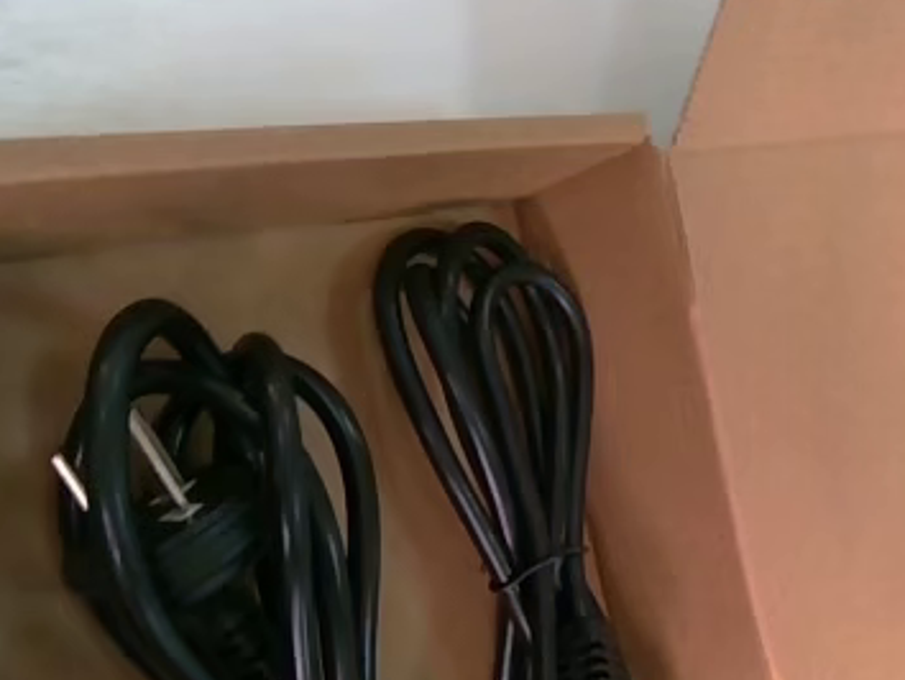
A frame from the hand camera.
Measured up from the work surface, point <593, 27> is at 0.0 in.
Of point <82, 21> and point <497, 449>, point <82, 21> is lower.
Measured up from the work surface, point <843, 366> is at 2.5 in.
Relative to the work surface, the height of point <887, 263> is 2.6 in.
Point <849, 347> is 2.5 in above the work surface.
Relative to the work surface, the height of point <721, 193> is 2.3 in.
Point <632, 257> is 1.7 in above the work surface.
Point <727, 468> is 2.3 in above the work surface.
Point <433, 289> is 0.7 in above the work surface.
